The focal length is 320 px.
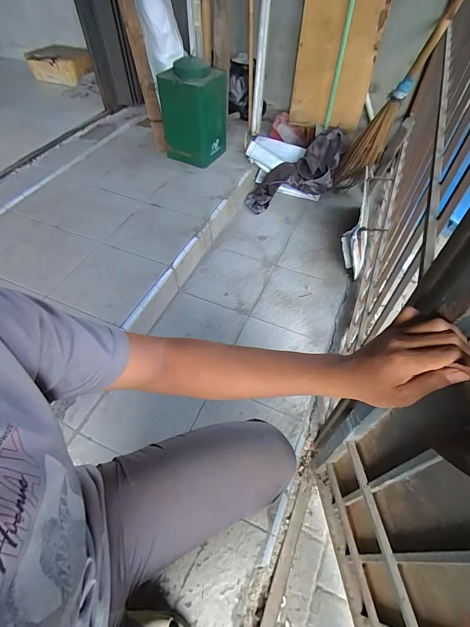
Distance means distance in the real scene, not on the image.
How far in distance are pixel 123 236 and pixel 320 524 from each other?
45.27 inches

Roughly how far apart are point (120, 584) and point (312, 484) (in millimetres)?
648

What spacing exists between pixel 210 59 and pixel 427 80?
986 millimetres

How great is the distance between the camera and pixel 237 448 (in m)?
0.58

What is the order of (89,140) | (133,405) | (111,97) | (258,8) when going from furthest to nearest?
1. (111,97)
2. (89,140)
3. (258,8)
4. (133,405)

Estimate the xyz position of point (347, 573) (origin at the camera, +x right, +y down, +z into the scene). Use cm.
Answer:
(28.0, 64.4, 78.6)

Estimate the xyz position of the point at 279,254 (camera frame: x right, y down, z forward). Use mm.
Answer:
(188, -248, 1328)

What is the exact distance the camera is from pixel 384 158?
142.4 centimetres

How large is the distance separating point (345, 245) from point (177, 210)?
684mm

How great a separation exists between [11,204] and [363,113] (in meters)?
1.72

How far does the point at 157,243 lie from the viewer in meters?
1.17

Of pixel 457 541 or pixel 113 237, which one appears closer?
pixel 457 541

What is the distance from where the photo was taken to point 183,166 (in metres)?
1.48

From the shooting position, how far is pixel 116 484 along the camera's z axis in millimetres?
518

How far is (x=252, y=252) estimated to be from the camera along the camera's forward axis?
4.378 ft

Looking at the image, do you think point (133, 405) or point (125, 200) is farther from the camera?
point (125, 200)

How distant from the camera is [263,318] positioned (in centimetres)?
114.2

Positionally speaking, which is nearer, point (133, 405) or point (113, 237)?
point (133, 405)

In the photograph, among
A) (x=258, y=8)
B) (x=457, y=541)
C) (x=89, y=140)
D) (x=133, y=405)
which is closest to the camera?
(x=457, y=541)

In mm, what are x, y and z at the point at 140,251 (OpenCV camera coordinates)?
(-342, -222, 1140)

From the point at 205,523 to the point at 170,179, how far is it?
4.336 feet

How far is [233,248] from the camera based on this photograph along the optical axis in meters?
1.35

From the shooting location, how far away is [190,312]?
1.18 m
